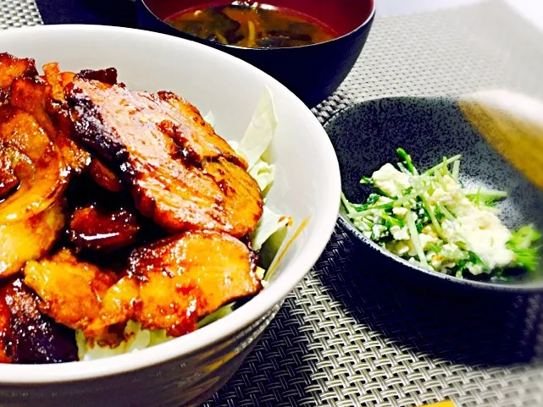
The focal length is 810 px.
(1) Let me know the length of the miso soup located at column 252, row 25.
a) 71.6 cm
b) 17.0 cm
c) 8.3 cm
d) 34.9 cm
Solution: c) 8.3 cm
